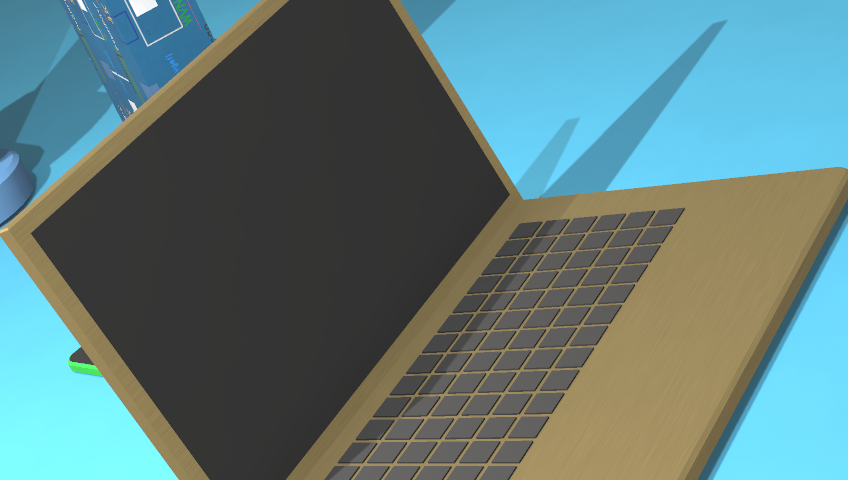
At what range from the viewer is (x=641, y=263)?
0.968m

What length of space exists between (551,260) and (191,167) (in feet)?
0.739

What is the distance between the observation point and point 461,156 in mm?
1063

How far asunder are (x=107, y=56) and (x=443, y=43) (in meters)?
0.274

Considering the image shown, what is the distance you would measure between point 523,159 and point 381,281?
22.6 centimetres

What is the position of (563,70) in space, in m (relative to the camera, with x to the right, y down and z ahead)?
(0.101, -0.123, 1.287)

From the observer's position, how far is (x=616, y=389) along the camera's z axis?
2.849ft

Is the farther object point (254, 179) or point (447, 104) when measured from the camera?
point (447, 104)

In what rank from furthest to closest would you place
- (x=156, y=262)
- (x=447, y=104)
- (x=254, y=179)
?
(x=447, y=104), (x=254, y=179), (x=156, y=262)

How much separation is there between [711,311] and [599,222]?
0.477 ft

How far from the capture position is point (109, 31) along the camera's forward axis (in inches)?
50.44

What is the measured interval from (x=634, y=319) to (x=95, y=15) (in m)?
0.553

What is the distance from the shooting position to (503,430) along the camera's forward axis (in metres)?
0.874

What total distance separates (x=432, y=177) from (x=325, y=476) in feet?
0.703

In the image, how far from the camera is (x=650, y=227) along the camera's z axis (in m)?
1.000

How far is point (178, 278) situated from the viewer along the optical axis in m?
0.878

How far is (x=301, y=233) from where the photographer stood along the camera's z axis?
0.948m

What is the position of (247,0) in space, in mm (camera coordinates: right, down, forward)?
(-177, -240, 1776)

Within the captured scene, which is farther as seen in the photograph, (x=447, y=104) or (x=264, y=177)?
(x=447, y=104)

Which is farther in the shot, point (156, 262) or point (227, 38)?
point (227, 38)

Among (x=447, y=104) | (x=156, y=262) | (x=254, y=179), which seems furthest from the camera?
(x=447, y=104)

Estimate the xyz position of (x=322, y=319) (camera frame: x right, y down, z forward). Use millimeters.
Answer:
(-54, 42, 945)

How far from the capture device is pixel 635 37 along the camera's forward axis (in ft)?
4.226
